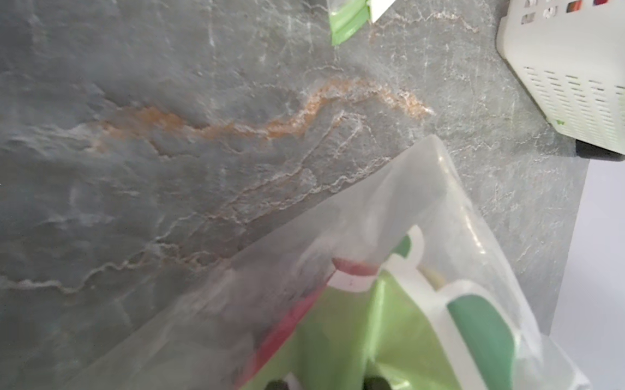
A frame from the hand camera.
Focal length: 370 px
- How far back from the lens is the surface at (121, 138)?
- It's roughly 10.4 cm from the lens.
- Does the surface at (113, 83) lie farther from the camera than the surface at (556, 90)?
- no
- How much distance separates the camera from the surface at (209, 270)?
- Depth: 13.1 cm.
